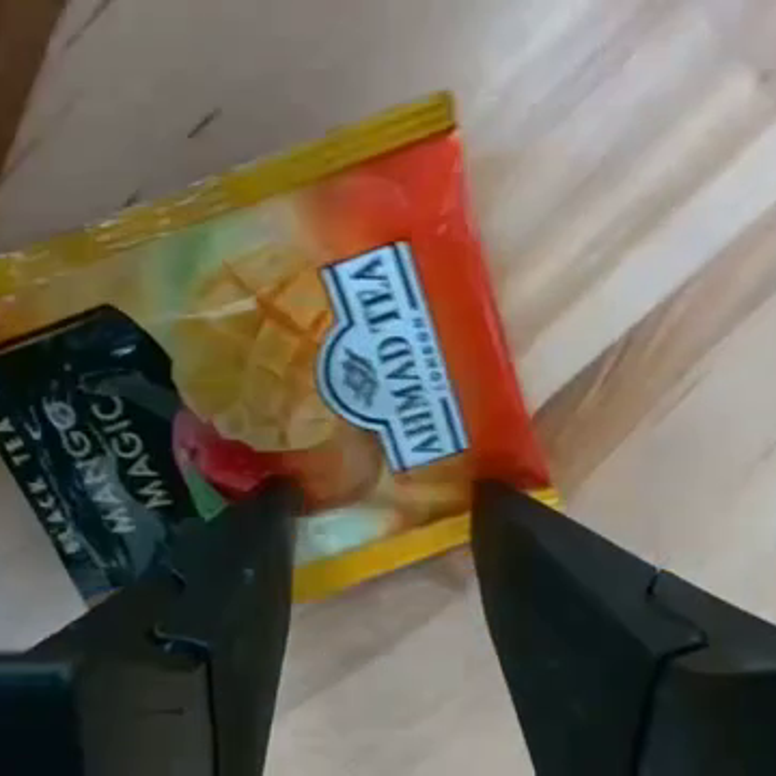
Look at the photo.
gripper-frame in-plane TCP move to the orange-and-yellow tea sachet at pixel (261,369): left: 1 inch / up: 1 inch
